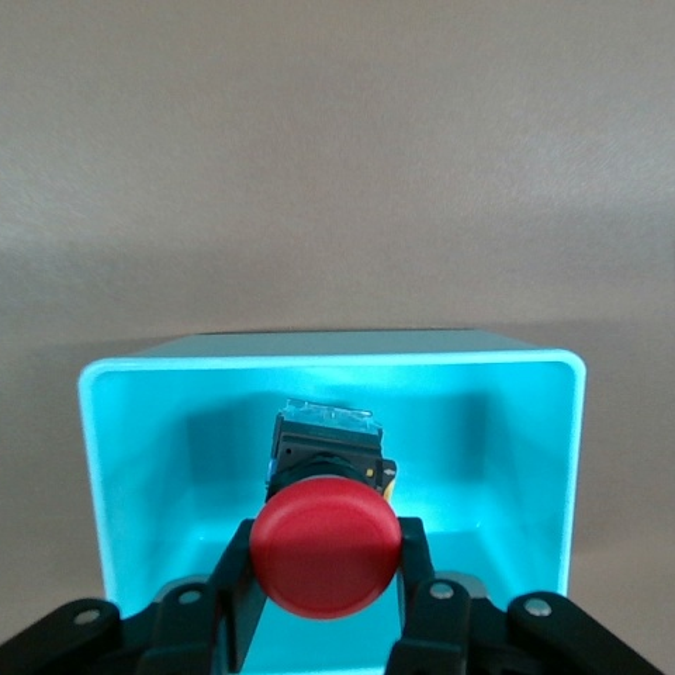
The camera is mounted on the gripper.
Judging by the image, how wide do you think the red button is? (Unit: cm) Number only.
3.7
